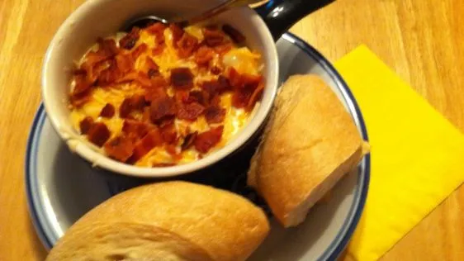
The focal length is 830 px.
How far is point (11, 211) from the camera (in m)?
0.509
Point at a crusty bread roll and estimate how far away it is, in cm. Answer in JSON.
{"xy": [303, 148], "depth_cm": 45.3}
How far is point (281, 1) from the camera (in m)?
0.496
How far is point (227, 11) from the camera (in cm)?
49.6
